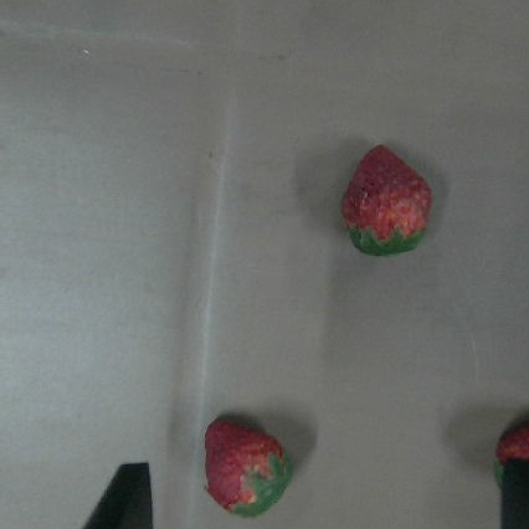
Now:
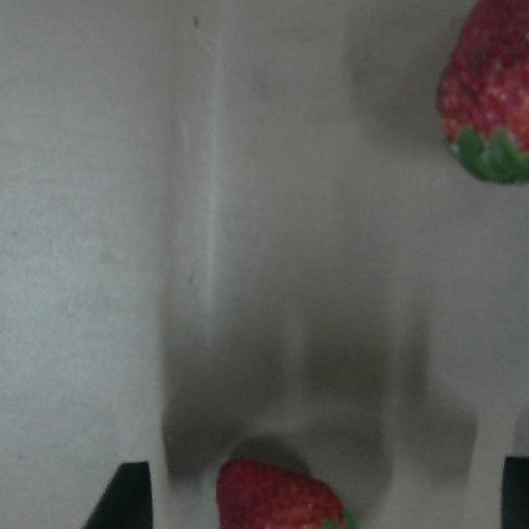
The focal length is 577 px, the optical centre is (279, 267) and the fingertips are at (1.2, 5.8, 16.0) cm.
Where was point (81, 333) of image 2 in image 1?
[126, 335]
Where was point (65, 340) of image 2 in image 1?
[116, 339]
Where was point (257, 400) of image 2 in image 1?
[234, 382]
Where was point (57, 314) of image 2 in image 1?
[113, 322]
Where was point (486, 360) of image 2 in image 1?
[375, 363]
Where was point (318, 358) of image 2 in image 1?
[273, 357]
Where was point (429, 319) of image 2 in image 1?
[341, 335]
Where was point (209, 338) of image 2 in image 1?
[206, 341]
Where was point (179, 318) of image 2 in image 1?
[189, 328]
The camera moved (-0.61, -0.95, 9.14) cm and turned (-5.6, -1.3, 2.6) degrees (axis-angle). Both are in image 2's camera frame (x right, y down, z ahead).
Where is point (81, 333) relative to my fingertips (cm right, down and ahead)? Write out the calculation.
Same point in image 1: (126, 335)
Lens distortion: small
Corrected for the turn = (126, 335) rotated by (5.6, 1.3, -2.6) degrees = (143, 285)
Disparity in x = 143 - 81 = 62 px
Pixels from centre = 143 - 279 = -136 px
Depth = (focal length * move right - pixels from centre * move ahead) / disparity = (577 * (-0.61) - (-136) * 9.14) / 62 = (-351.97 - (-1243.04)) / 62 = 891.07 / 62 = 14.4 cm
Right of the camera = (x - centre x) * depth / focal length = (81 - 279) * 14.4 / 577 = -4.9 cm
Down from the camera = (y - centre y) * depth / focal length = (333 - 267) * 14.4 / 577 = 1.6 cm
From the fingertips = (right, down, depth) - fingertips = (-4.9, 1.6, 14.4) - (1.2, 5.8, 16.0) = (-6.1, -4.2, -1.6) cm
Is that point where the fingertips would close? no
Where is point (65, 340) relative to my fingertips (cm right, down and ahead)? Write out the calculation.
Same point in image 1: (116, 339)
Lens distortion: small
Corrected for the turn = (116, 339) rotated by (5.6, 1.3, -2.6) degrees = (133, 289)
Disparity in x = 133 - 65 = 68 px
Pixels from centre = 133 - 279 = -146 px
Depth = (focal length * move right - pixels from centre * move ahead) / disparity = (577 * (-0.61) - (-146) * 9.14) / 68 = (-351.97 - (-1334.44)) / 68 = 982.47 / 68 = 14.4 cm
Right of the camera = (x - centre x) * depth / focal length = (65 - 279) * 14.4 / 577 = -5.3 cm
Down from the camera = (y - centre y) * depth / focal length = (340 - 267) * 14.4 / 577 = 1.8 cm
From the fingertips = (right, down, depth) - fingertips = (-5.3, 1.8, 14.4) - (1.2, 5.8, 16.0) = (-6.5, -4.0, -1.6) cm
Is that point where the fingertips would close? no
